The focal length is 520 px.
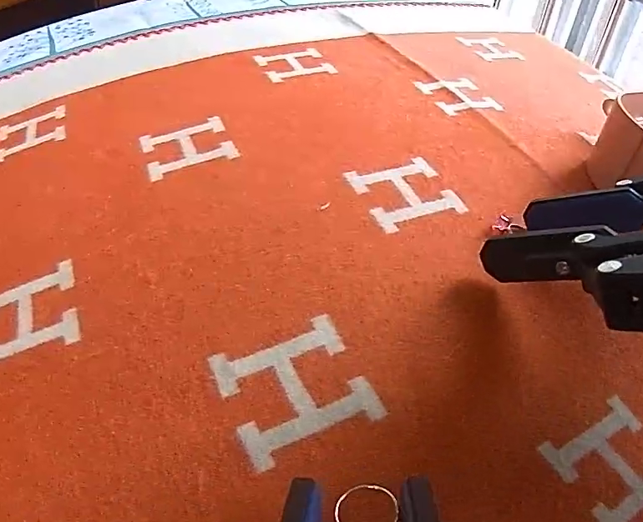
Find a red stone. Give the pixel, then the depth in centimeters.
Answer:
[365,517], 13.5 centimeters

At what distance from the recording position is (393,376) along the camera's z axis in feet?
0.56

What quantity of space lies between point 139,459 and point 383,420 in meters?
0.08

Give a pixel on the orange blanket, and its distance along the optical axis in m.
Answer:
(108, 363), 0.167 m

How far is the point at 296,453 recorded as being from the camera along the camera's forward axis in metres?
0.15

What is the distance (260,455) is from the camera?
147mm

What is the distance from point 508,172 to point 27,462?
25.7cm

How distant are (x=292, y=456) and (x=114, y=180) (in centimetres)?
16.4

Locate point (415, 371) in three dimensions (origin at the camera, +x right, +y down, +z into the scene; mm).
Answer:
(32, 38, 171)

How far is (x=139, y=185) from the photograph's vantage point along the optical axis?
23.5cm

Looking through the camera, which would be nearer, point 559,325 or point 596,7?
point 559,325

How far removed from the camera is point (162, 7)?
1.420 feet

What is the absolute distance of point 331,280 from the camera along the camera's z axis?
0.20m

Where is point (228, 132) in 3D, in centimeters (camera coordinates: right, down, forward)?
(-5.0, -7.1, 26.9)

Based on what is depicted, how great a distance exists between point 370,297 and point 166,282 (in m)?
0.08

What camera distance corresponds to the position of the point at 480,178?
0.836ft

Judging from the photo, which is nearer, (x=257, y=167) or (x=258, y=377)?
(x=258, y=377)

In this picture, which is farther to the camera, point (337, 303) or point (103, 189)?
point (103, 189)

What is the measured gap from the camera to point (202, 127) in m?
0.27
